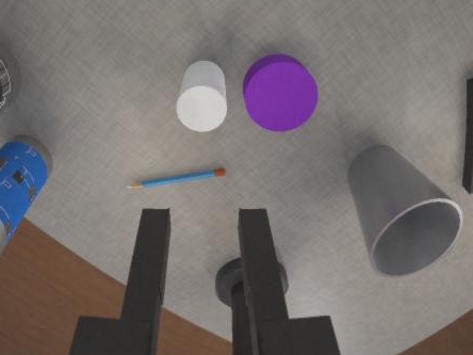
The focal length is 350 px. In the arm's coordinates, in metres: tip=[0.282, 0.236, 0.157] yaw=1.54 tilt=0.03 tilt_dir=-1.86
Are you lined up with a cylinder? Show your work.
Cylinder: pixel (202, 97)
Going straight down, the gripper lands at: (208, 110)
Error right in the image ≈ -0.004 m
Error up in the image ≈ 0.010 m
Image right, in the arm's axes = (cos(yaw), sin(yaw)) = (cos(1.54), sin(1.54)) = (0.031, 1.000)
Image up, in the arm's axes = (-sin(yaw), cos(yaw)) = (-1.000, 0.031)
Move = error right * image right + error up * image up = -0.004 * (0.031, 1.000) + 0.010 * (-1.000, 0.031) = (-0.010, -0.004) m
Goal = tip + move = (0.282, 0.236) + (-0.010, -0.004) = (0.272, 0.232) m
Distance to move = sqrt((-0.010)^2 + (-0.004)^2) = 0.011 m
Lined up (within 0.02 m)? 0.011 < 0.02, so yes
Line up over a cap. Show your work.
Cap: pixel (279, 93)
Going straight down, the gripper lands at: (208, 110)
Error right in the image ≈ 0.055 m
Error up in the image ≈ 0.000 m
Image right, in the arm's axes = (cos(yaw), sin(yaw)) = (cos(1.54), sin(1.54)) = (0.031, 1.000)
Image up, in the arm's axes = (-sin(yaw), cos(yaw)) = (-1.000, 0.031)
Move = error right * image right + error up * image up = 0.055 * (0.031, 1.000) + 0.000 * (-1.000, 0.031) = (0.002, 0.055) m
Goal = tip + move = (0.282, 0.236) + (0.002, 0.055) = (0.284, 0.291) m
Distance to move = sqrt(0.002^2 + 0.055^2) = 0.055 m
Lined up before the move (within 0.02 m)? 0.055 >= 0.02, so no
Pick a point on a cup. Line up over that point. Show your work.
Cup: pixel (389, 198)
Going straight down, the gripper lands at: (208, 110)
Error right in the image ≈ 0.142 m
Error up in the image ≈ -0.061 m
Image right, in the arm's axes = (cos(yaw), sin(yaw)) = (cos(1.54), sin(1.54)) = (0.031, 1.000)
Image up, in the arm's axes = (-sin(yaw), cos(yaw)) = (-1.000, 0.031)
Move = error right * image right + error up * image up = 0.142 * (0.031, 1.000) + (-0.061) * (-1.000, 0.031) = (0.065, 0.140) m
Goal = tip + move = (0.282, 0.236) + (0.065, 0.140) = (0.347, 0.376) m
Distance to move = sqrt(0.065^2 + 0.140^2) = 0.154 m
Lined up before the move (within 0.02 m)? 0.154 >= 0.02, so no
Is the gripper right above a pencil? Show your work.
Pencil: pixel (180, 178)
Going straight down, the gripper lands at: (208, 110)
Error right in the image ≈ -0.028 m
Error up in the image ≈ -0.095 m
Image right, in the arm's axes = (cos(yaw), sin(yaw)) = (cos(1.54), sin(1.54)) = (0.031, 1.000)
Image up, in the arm's axes = (-sin(yaw), cos(yaw)) = (-1.000, 0.031)
Move = error right * image right + error up * image up = -0.028 * (0.031, 1.000) + (-0.095) * (-1.000, 0.031) = (0.094, -0.031) m
Goal = tip + move = (0.282, 0.236) + (0.094, -0.031) = (0.376, 0.205) m
Distance to move = sqrt(0.094^2 + (-0.031)^2) = 0.099 m
Lined up (within 0.02 m)? 0.099 >= 0.02, so no
